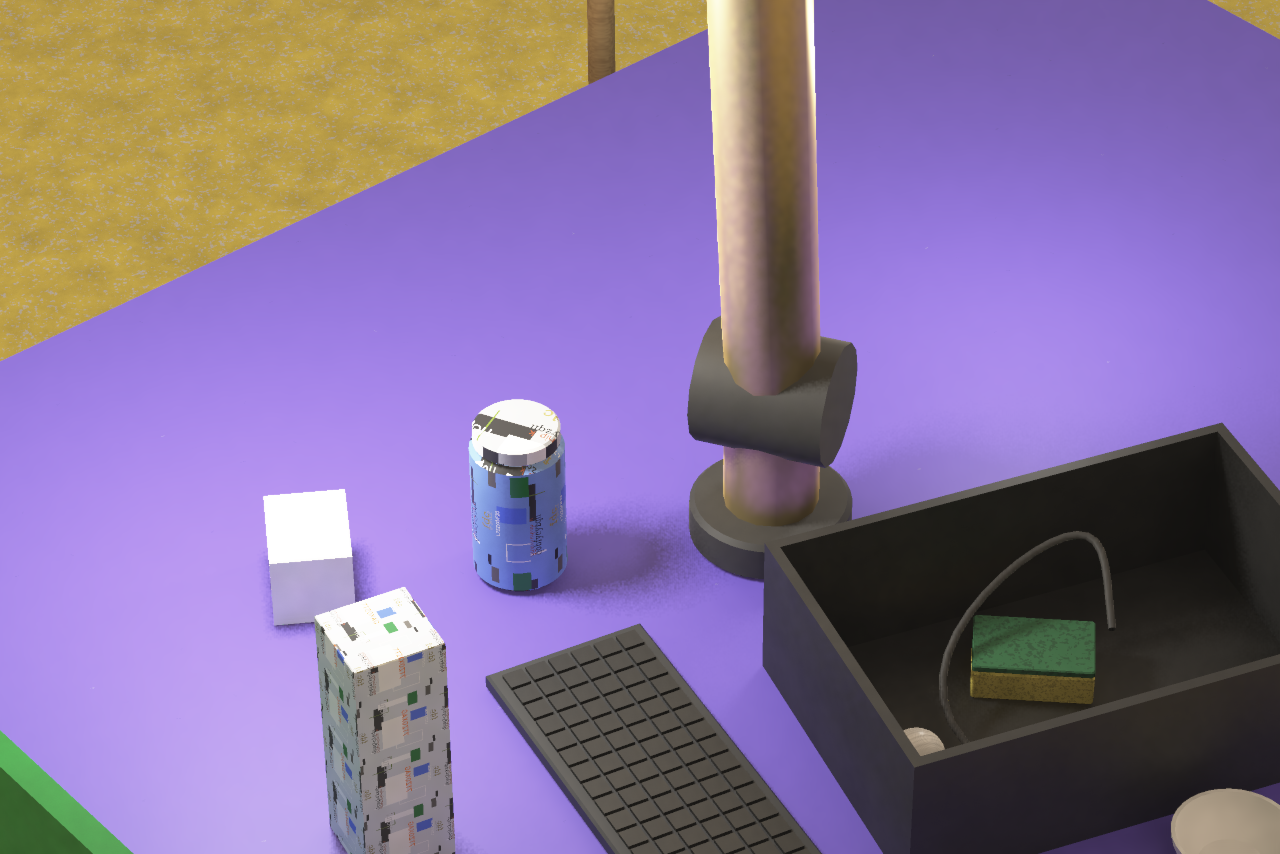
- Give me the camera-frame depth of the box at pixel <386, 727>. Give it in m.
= 2.69
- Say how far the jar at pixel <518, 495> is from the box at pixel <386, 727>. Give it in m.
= 0.32
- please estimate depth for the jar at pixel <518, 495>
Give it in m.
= 2.95
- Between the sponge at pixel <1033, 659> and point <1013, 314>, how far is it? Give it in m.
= 0.48
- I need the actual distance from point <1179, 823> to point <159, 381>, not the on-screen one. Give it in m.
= 0.96
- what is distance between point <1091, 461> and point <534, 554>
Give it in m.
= 0.43
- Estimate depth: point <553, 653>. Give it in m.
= 2.94
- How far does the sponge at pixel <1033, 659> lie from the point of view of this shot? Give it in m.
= 2.90
